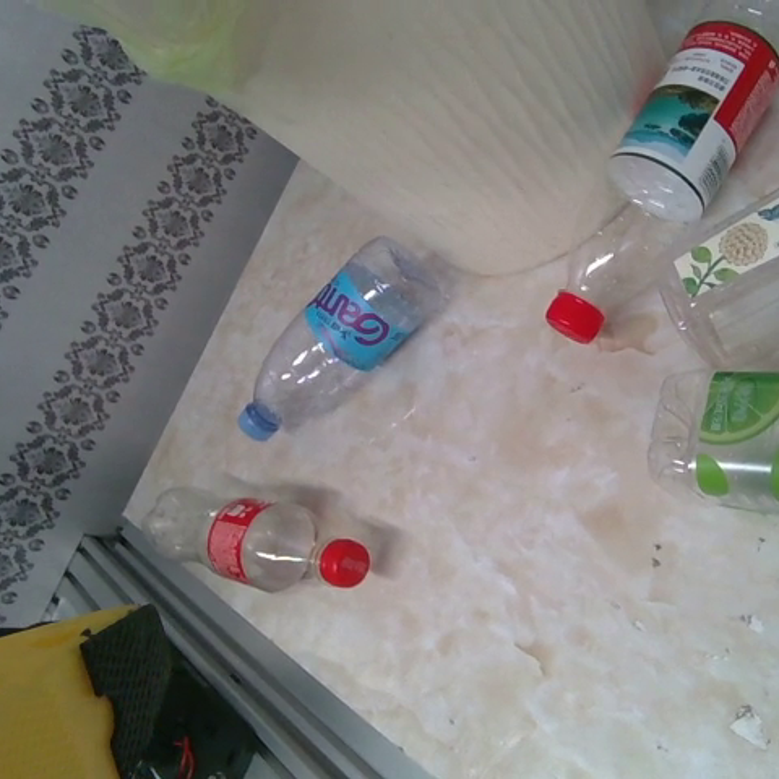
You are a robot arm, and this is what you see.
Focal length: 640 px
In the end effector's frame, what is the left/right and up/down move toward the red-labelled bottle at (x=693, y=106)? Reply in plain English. The lateral and vertical move bringing the gripper in line with the red-labelled bottle at (x=693, y=106) is 12.1 cm right and 6.5 cm up.
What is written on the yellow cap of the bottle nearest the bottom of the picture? The cap of that bottle is red, not yellow.
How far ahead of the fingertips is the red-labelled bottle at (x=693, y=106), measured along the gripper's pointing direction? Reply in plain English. Along the tool axis, the red-labelled bottle at (x=693, y=106) sits beyond the tool tip by 31.2 cm.
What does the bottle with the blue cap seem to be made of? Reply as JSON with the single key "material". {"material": "plastic"}
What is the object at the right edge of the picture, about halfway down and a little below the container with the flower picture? It is a clear plastic bottle or container with a green label.
